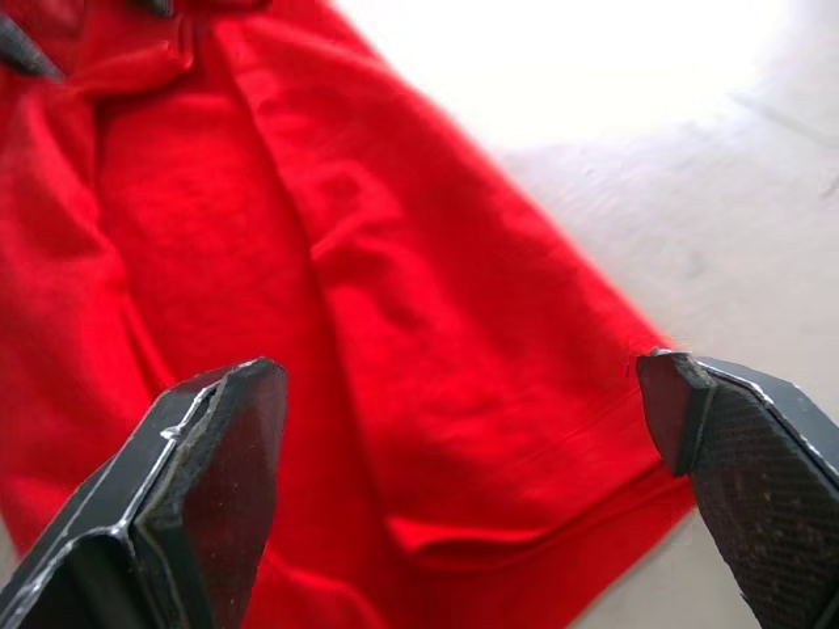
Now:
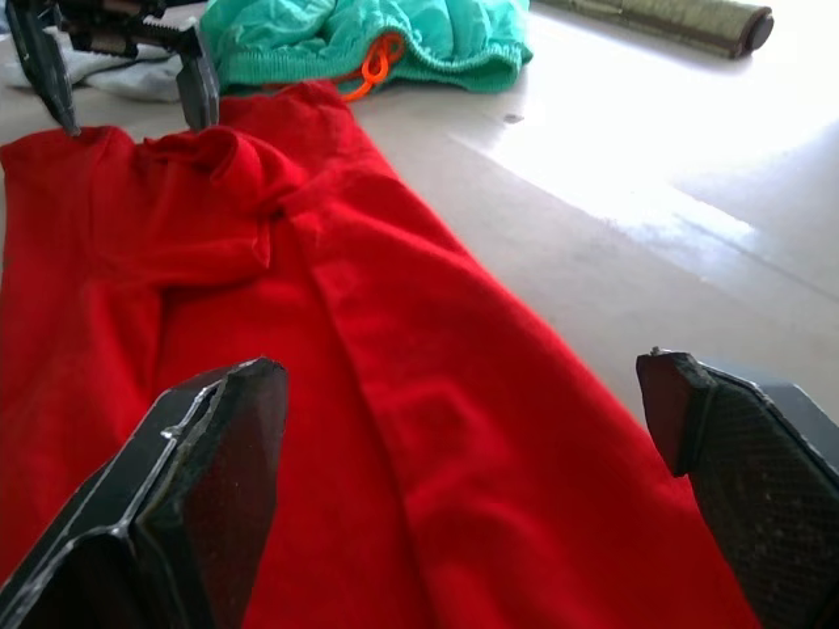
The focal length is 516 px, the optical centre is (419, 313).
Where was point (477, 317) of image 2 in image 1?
[380, 106]
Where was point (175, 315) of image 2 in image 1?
[109, 124]
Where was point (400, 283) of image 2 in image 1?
[315, 84]
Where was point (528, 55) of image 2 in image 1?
out of view
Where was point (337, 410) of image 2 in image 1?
[254, 188]
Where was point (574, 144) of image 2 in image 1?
out of view
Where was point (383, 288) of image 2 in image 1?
[299, 90]
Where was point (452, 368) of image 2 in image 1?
[355, 149]
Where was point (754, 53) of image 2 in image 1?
out of view
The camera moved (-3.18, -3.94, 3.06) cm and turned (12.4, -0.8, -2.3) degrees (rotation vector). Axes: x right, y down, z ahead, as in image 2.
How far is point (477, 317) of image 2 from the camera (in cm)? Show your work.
Match in image 1: (380, 106)
Lens distortion: small
Without the rotation = (380, 106) rotated by (-12.4, 0.8, 2.3) degrees = (395, 226)
Shift in y = 226 − 317 = -91 px
Pixels from centre = 226 − 313 = -87 px
Depth = (focal length × move down − pixels from centre × move ahead) / shift = (516 × (-3.94) − (-87) × 3.06) / (-91) = (-2033.04 − (-266.22)) / (-91) = -1766.82 / (-91) = 19.4 cm
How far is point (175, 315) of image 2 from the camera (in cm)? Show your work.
Match in image 1: (109, 124)
Lens distortion: small
Without the rotation = (109, 124) rotated by (-12.4, 0.8, 2.3) degrees = (140, 233)
Shift in y = 233 − 315 = -82 px
Pixels from centre = 233 − 313 = -80 px
Depth = (focal length × move down − pixels from centre × move ahead) / shift = (516 × (-3.94) − (-80) × 3.06) / (-82) = (-2033.04 − (-244.8)) / (-82) = -1788.24 / (-82) = 21.8 cm
